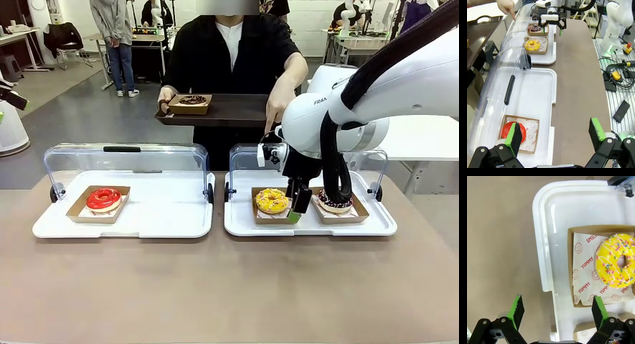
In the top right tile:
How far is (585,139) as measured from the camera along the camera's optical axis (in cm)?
45.8

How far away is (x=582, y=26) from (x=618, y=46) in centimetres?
33.5

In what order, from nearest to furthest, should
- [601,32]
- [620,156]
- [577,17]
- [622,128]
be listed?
1. [620,156]
2. [622,128]
3. [601,32]
4. [577,17]

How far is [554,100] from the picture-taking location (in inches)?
20.36

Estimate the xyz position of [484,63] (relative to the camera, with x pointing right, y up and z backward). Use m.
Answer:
(-0.953, 0.302, -1.657)

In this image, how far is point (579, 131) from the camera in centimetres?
47.5

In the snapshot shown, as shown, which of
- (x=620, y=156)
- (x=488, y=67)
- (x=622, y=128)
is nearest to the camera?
(x=620, y=156)

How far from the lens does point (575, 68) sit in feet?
2.151

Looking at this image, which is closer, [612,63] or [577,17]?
[612,63]

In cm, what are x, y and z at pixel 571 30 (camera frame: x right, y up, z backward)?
(15.3, 39.0, -86.3)

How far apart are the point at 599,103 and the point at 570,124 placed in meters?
0.170

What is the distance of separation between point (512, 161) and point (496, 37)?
249.0 cm

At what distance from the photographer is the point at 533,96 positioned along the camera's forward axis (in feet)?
1.795

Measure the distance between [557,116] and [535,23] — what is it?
2.164 feet

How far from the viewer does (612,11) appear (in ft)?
2.281

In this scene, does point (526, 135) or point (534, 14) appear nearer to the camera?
point (526, 135)

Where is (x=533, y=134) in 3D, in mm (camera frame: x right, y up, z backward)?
(-66, -191, -450)

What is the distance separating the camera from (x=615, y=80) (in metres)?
0.767

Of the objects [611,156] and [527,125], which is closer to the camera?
[611,156]

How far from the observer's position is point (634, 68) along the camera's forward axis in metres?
0.881

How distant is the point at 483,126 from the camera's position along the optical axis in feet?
1.319

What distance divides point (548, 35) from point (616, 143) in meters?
0.802

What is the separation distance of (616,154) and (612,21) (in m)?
0.941
